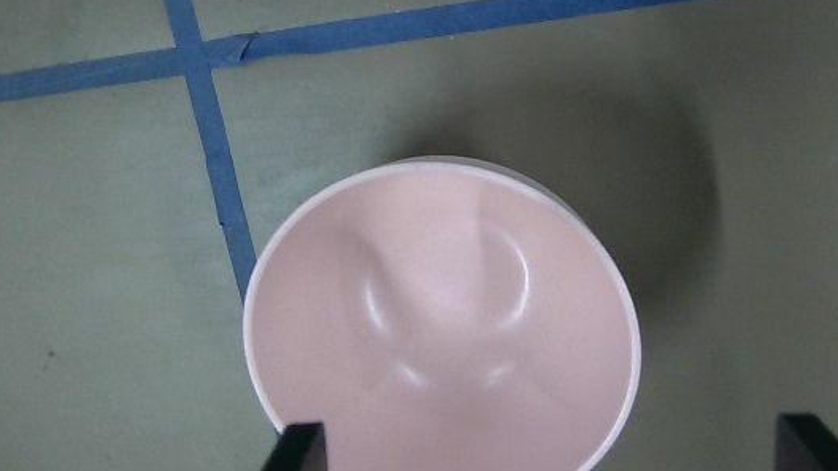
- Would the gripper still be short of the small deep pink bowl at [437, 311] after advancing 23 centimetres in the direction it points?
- No
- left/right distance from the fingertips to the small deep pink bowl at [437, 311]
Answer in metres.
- 0.033 metres to the left
